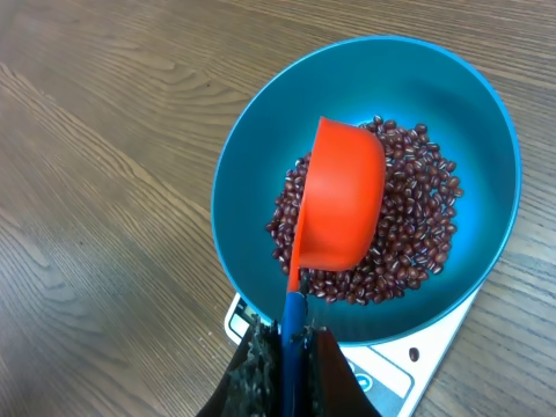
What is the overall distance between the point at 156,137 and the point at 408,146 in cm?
29.7

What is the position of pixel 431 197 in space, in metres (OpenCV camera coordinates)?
(0.094, -0.007, 0.224)

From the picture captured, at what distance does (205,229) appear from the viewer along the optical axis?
0.365m

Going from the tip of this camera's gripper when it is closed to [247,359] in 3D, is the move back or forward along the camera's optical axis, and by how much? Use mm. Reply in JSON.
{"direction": "back", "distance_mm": 24}

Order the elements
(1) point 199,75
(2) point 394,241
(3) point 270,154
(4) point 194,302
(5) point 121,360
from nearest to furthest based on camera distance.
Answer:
1. (2) point 394,241
2. (3) point 270,154
3. (4) point 194,302
4. (5) point 121,360
5. (1) point 199,75

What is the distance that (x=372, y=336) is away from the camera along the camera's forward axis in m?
0.177

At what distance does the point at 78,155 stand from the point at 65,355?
0.795ft

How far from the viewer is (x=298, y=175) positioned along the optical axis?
0.266 metres

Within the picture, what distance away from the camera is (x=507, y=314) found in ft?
0.751

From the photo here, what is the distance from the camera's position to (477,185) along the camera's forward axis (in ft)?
0.685

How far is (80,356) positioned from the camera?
404mm

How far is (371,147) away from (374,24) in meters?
0.244

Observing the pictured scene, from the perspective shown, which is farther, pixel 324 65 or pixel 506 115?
pixel 324 65

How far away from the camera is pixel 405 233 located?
0.733ft

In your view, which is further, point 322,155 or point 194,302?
point 194,302

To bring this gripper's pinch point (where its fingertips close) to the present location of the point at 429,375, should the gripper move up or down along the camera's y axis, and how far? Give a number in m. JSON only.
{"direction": "down", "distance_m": 0.068}

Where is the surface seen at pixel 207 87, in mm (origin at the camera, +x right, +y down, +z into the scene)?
(-76, -132, 414)

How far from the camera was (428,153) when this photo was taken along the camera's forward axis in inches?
9.21

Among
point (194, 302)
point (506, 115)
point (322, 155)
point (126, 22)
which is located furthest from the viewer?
point (126, 22)

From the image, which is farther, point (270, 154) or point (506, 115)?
point (270, 154)

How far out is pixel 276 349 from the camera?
7.8cm

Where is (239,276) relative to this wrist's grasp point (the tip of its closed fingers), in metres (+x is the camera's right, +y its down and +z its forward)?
(-0.028, 0.004, 0.123)

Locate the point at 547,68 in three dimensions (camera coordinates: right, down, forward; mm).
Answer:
(191, -99, 253)

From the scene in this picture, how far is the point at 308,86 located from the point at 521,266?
180 mm

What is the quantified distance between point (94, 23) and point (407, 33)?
0.475 meters

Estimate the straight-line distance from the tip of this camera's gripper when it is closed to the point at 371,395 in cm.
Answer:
17.8

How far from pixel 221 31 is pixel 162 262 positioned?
0.263 m
